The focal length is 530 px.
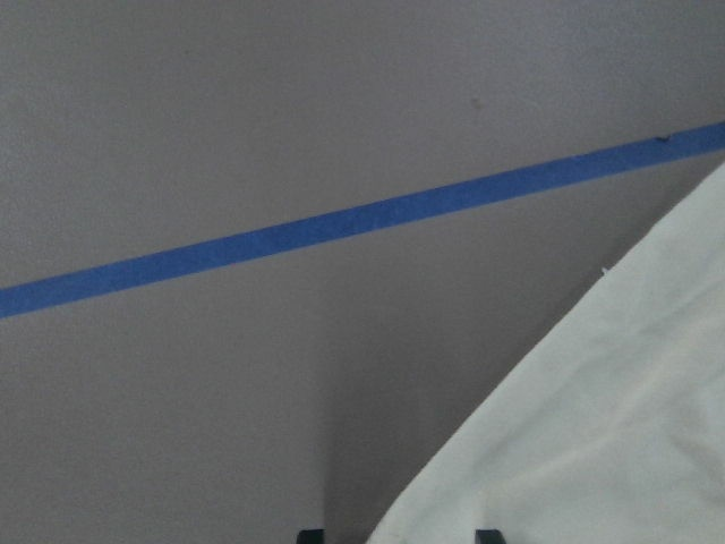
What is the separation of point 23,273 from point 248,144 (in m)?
0.089

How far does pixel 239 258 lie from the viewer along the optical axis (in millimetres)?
180

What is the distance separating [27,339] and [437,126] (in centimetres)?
15.8

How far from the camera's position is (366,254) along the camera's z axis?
0.591ft

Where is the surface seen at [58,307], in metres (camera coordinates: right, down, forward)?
(-0.102, 0.011, 0.177)

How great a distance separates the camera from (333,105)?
192 millimetres

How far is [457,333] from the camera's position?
17.4 centimetres

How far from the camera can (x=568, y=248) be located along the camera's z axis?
18.0 centimetres

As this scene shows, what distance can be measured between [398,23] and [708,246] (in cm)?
13.6

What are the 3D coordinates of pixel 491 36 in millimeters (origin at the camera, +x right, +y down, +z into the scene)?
(48, -89, 197)

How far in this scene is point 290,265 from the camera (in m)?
0.179

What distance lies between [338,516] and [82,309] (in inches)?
4.24

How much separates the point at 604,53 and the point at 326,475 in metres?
0.180

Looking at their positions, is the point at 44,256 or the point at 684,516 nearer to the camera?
the point at 684,516

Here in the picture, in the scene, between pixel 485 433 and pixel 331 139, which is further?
pixel 331 139

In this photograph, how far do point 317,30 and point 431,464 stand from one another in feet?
0.523

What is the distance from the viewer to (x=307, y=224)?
182 mm

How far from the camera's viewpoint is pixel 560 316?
0.575 ft

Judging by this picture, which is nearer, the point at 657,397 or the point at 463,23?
the point at 657,397

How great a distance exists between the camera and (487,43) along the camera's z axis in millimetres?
197

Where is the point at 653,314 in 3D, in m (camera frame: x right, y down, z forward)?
(0.095, 0.013, 0.172)
